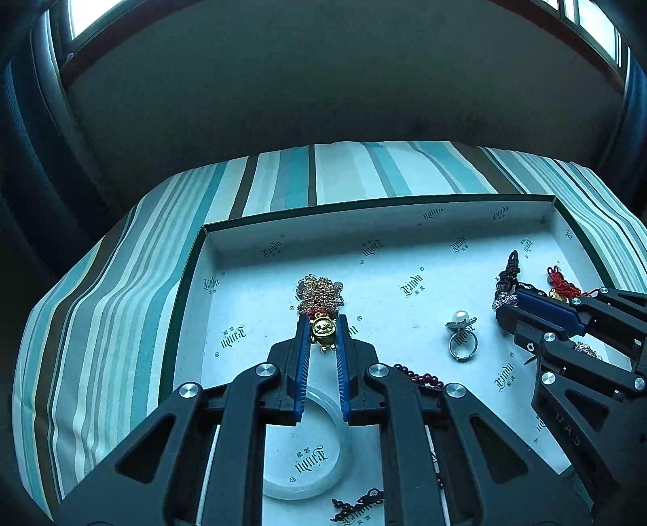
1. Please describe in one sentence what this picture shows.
A black robotic gripper reaches over a white-lined tray of jewellery resting on a striped fabric surface, with a second gripper visible at the right.
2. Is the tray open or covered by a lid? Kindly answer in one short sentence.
The tray is open.
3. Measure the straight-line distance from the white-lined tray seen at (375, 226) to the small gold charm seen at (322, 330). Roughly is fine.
I get 9 centimetres.
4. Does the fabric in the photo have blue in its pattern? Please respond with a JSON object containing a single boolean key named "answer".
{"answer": true}
